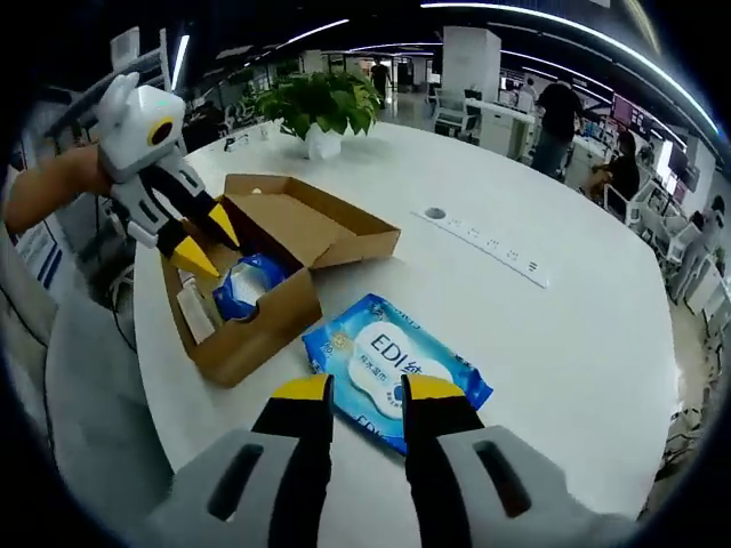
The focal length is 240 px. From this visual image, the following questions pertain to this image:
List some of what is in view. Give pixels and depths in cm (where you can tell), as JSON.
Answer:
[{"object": "brown shoe box", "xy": [262, 307], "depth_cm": 21.4}, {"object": "white table", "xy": [571, 331]}, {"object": "blue wipes pack", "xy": [396, 365], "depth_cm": 21.4}]

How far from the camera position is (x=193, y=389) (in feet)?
0.721

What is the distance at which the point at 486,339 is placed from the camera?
0.263 metres

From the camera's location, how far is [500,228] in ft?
1.370

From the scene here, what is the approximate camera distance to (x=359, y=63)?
439.8 cm

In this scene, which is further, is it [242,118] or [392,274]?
[242,118]

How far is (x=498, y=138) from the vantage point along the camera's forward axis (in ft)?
7.483

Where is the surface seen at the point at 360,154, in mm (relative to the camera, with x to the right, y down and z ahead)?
(-19, -368, 709)

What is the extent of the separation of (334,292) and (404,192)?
0.309 meters

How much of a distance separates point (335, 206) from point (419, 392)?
36.7 cm

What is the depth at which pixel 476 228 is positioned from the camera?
41.7 cm

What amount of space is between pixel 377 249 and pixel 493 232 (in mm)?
252

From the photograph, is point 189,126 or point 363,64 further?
point 363,64

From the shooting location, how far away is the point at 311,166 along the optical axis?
66.1cm

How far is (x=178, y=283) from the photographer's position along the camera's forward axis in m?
0.296

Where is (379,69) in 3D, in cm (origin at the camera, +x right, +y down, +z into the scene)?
(33.7, -504.5, 448.4)

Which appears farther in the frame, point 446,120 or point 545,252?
point 446,120

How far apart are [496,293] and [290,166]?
26.20 inches
